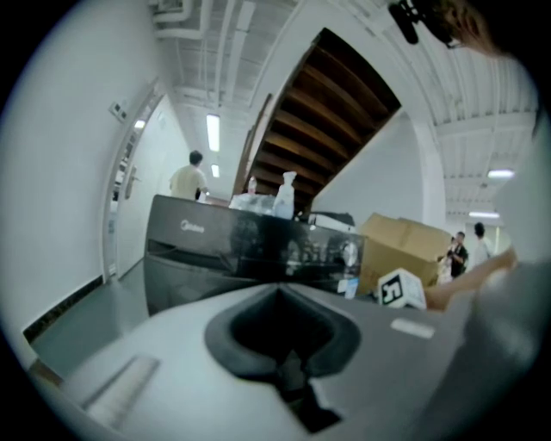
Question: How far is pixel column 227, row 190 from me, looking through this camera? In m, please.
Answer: 4.276 metres.

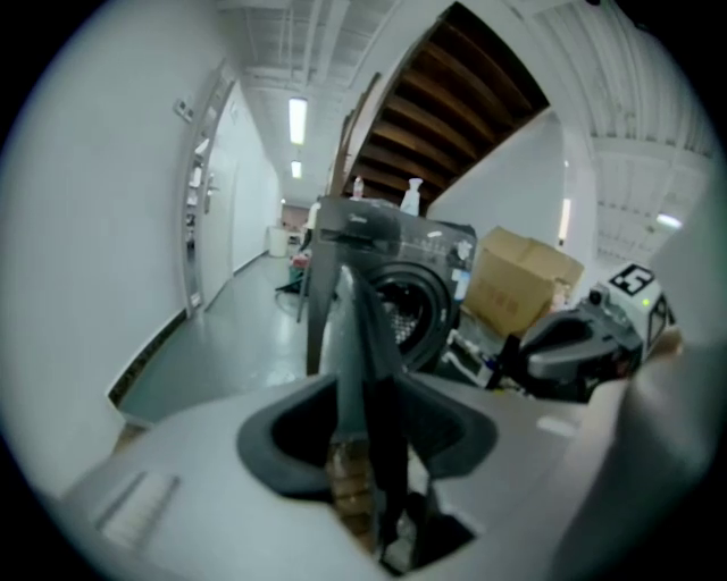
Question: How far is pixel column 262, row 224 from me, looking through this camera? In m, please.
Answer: 3.111 metres.

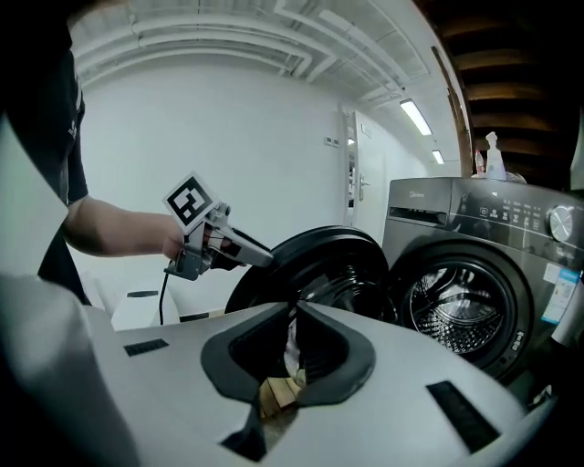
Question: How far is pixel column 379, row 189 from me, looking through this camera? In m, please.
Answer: 1.832 metres.

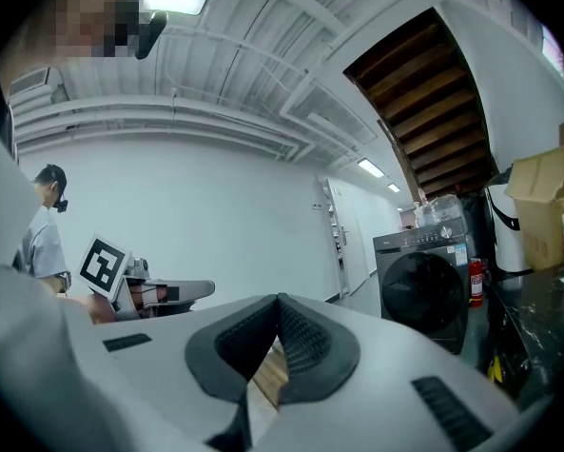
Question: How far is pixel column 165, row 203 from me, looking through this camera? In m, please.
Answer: 1.128 metres.

